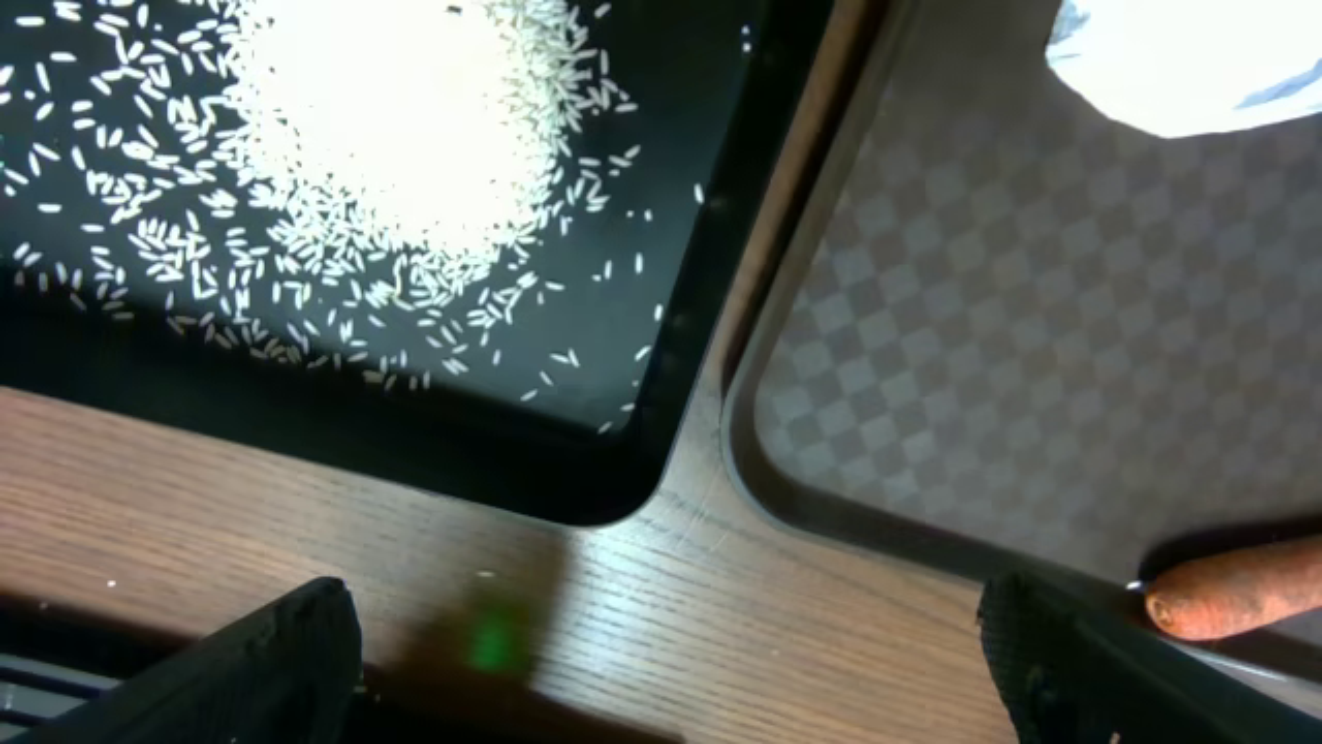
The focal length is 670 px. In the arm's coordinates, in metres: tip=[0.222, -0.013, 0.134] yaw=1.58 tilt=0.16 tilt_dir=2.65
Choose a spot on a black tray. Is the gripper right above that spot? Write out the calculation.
Black tray: at (476, 445)
Spot straight below the gripper: (633, 342)
Gap right in the image ≈ -0.055 m
Gap up in the image ≈ -0.034 m
Image right, in the arm's axes = (cos(yaw), sin(yaw)) = (cos(1.58), sin(1.58)) = (-0.009, 1.000)
Image up, in the arm's axes = (-sin(yaw), cos(yaw)) = (-1.000, -0.009)
Move = gap right · image right + gap up · image up = -0.055 · (-0.009, 1.000) + (-0.034) · (-1.000, -0.009) = (0.034, -0.055) m
New position = tip + move = (0.222, -0.013) + (0.034, -0.055) = (0.256, -0.068) m
Distance to move = √(0.034² + (-0.055)²) = 0.065 m
Lined up (within 0.02 m)? 0.065 ≥ 0.02, so no
